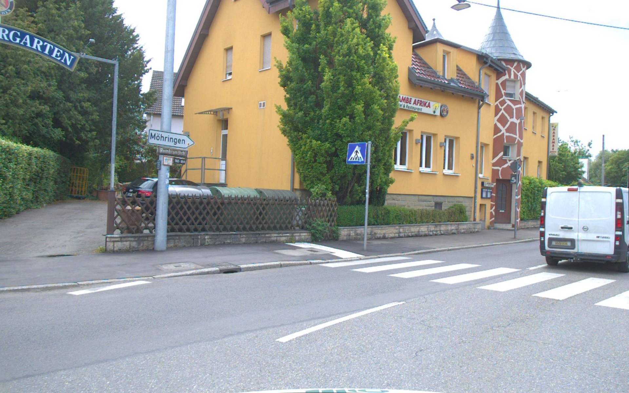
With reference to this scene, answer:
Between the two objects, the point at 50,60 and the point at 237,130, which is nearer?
the point at 50,60

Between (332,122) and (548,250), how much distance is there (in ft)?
23.2

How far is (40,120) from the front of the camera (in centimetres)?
2204

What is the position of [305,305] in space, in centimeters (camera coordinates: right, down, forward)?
(-20, 155, 763)

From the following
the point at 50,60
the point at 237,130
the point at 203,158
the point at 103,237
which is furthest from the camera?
the point at 203,158

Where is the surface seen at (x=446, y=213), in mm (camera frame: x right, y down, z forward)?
(5407, 808, 22596)

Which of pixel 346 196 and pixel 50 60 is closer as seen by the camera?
pixel 50 60

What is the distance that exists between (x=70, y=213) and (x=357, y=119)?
11.1 metres

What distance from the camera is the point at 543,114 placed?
40.3 meters

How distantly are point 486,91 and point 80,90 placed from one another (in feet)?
63.0

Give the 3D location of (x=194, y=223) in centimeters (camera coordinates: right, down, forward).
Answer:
(-314, 72, 1324)

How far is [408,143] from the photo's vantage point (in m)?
22.0

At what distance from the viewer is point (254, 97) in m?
20.6

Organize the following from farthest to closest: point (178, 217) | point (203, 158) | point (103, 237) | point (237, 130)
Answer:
1. point (203, 158)
2. point (237, 130)
3. point (103, 237)
4. point (178, 217)

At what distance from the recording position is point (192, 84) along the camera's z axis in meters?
24.9

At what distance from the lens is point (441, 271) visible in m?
11.9

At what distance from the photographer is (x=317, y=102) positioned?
55.4 ft

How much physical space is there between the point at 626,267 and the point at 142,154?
24.5 metres

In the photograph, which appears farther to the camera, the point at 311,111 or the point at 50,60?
the point at 311,111

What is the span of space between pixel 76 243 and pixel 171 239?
2390 millimetres

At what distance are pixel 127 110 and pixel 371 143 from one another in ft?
55.3

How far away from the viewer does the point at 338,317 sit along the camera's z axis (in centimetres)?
723

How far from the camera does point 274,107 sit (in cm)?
1959
